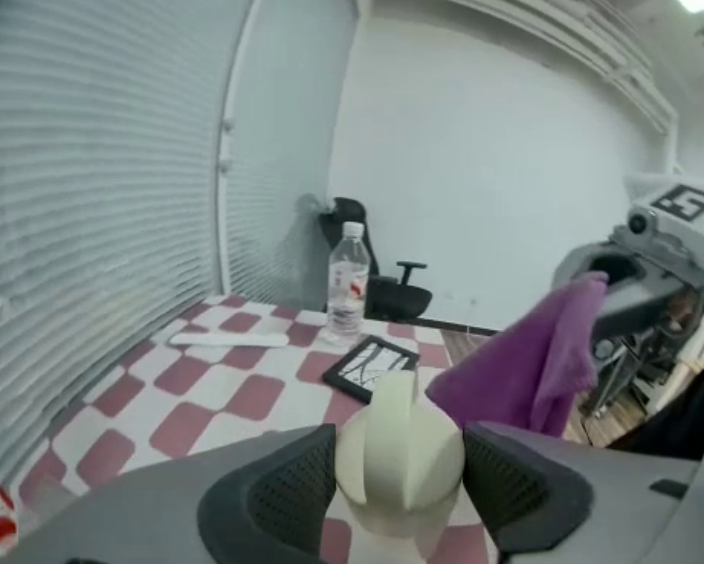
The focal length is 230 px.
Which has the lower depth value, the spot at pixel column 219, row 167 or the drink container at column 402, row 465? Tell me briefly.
The drink container at column 402, row 465, by the look of it.
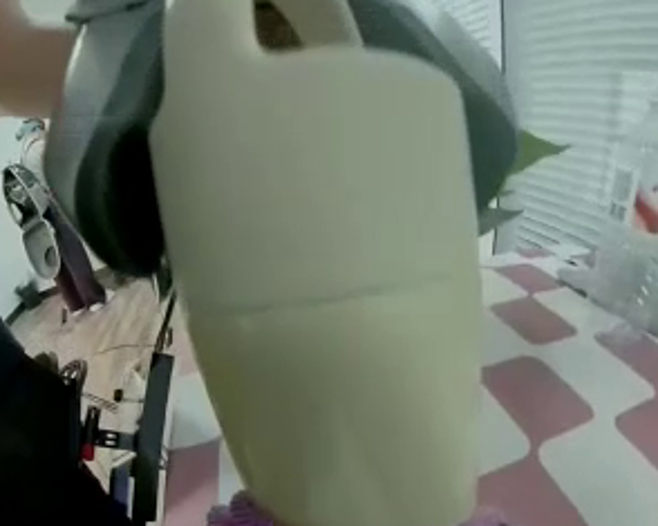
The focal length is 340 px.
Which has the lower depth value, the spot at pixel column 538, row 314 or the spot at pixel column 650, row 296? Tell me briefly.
The spot at pixel column 650, row 296, by the look of it.
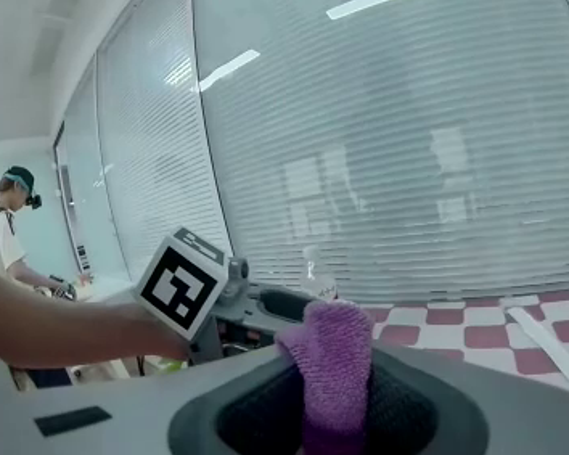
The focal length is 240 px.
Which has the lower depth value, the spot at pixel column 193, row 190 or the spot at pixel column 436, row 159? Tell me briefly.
The spot at pixel column 436, row 159, by the look of it.
